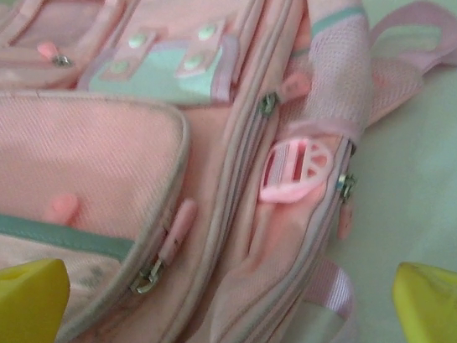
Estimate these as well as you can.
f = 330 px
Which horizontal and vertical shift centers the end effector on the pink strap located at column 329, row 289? 4.9 cm right and 5.6 cm down, then it's aligned.
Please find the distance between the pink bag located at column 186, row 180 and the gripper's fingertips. Around 8.0 cm, I'd say.
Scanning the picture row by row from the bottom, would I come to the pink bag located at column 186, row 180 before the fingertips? No.
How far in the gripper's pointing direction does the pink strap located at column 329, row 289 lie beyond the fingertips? 4.6 cm or so.
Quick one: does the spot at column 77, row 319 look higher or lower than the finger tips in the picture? In the picture, the spot at column 77, row 319 appears lower than the finger tips.
